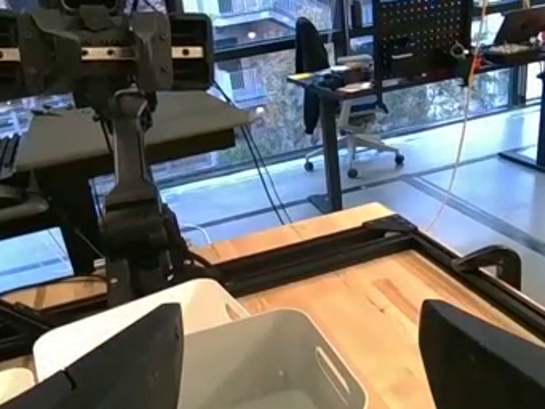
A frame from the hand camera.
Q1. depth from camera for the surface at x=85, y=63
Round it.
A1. 40cm

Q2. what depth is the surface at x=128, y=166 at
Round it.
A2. 61cm

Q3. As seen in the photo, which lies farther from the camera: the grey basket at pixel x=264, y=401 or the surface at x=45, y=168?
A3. the surface at x=45, y=168

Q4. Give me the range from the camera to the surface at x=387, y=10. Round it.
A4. 219cm

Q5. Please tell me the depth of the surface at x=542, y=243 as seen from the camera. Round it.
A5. 241cm

